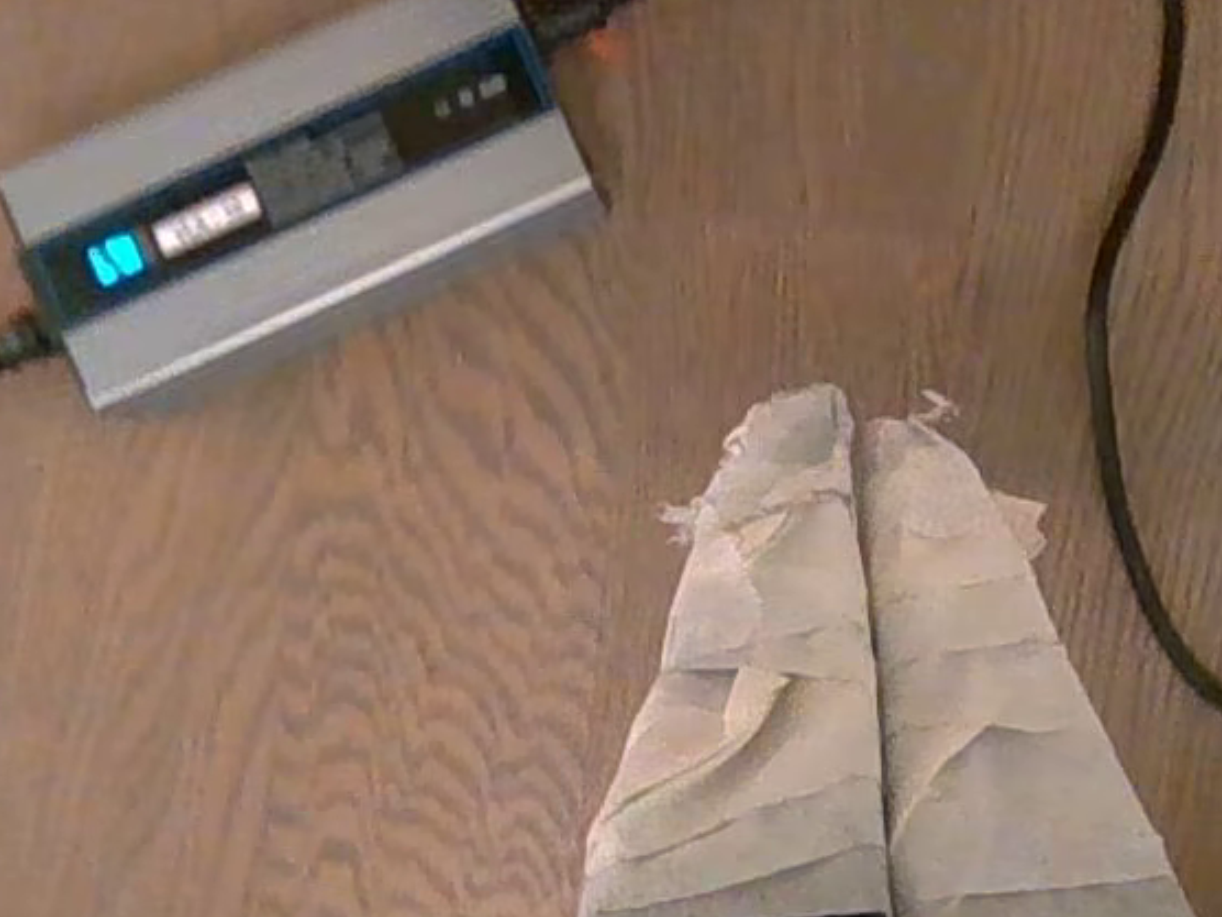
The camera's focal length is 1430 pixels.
[INFO] the small grey box real width (cm): 10.6
[INFO] the small grey box maximum length (cm): 20.9
[INFO] the small grey box camera distance (cm): 53.8
